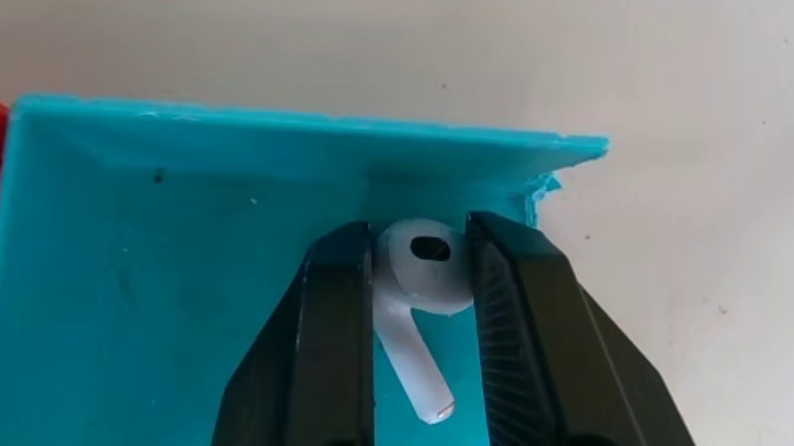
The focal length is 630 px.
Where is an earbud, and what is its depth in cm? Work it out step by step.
Pixel: (423, 276)
Edges: (420, 218), (427, 422)
Size in pixels = sqrt((427 - 420)^2 + (422 - 218)^2) = 204 px
True size: about 3.2 cm
Depth = focal length * true size / size in pixels = 630 * 3.2 / 204 = 9.9 cm
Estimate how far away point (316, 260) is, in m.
0.078
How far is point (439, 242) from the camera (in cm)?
9.7
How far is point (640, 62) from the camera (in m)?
0.132
